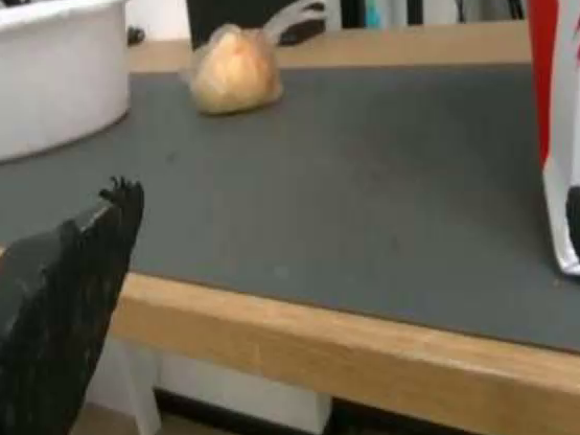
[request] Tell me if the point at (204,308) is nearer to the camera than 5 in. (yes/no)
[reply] no
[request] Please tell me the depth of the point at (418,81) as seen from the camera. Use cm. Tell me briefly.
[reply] The depth of the point at (418,81) is 53.4 cm.
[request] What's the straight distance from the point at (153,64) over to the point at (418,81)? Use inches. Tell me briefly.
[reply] The straight-line distance between the point at (153,64) and the point at (418,81) is 19.3 in.
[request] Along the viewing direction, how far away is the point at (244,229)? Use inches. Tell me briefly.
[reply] In this image, the depth of the point at (244,229) is roughly 13.3 in.
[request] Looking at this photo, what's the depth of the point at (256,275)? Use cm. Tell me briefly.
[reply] In camera coordinates, the point at (256,275) has a depth of 29.4 cm.
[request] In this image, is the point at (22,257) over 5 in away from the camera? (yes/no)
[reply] no
